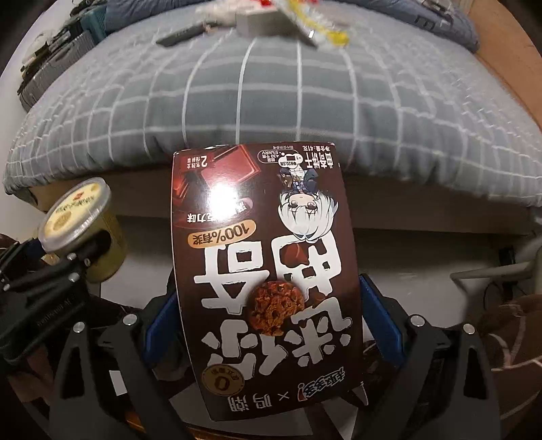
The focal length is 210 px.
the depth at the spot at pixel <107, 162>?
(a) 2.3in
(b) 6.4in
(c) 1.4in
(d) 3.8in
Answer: (b) 6.4in
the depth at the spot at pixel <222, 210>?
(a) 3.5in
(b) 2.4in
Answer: (a) 3.5in
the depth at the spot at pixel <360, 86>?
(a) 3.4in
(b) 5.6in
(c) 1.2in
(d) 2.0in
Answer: (b) 5.6in
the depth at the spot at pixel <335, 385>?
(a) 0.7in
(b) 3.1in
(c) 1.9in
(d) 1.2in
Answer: (b) 3.1in
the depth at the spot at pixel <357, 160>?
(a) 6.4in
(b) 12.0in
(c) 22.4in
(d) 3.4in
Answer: (a) 6.4in
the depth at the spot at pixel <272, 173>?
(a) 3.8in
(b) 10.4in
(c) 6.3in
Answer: (a) 3.8in
